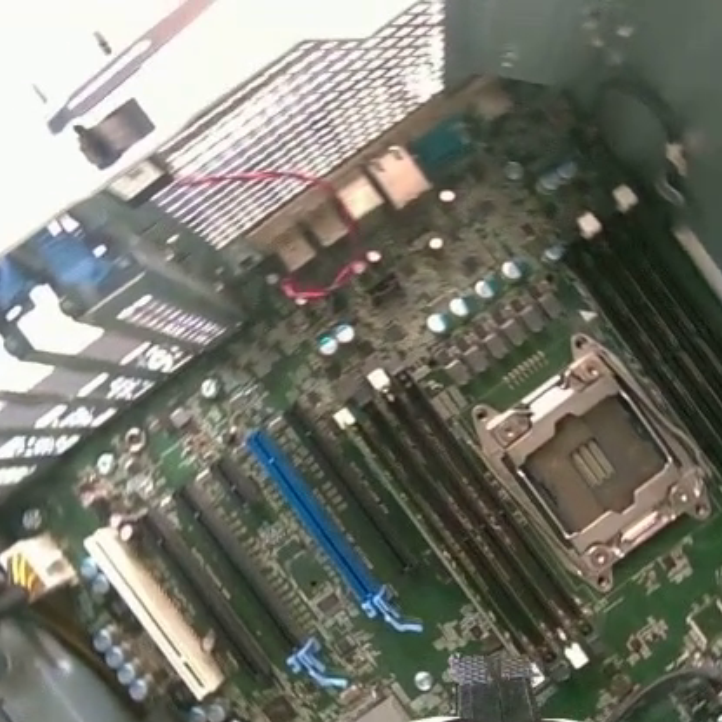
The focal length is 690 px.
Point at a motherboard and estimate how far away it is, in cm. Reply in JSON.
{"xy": [507, 442], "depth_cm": 31.3}
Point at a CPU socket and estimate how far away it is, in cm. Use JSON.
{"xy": [595, 460], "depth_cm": 31.9}
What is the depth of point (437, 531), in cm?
31.1
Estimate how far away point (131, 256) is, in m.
0.206
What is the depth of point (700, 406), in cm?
31.8
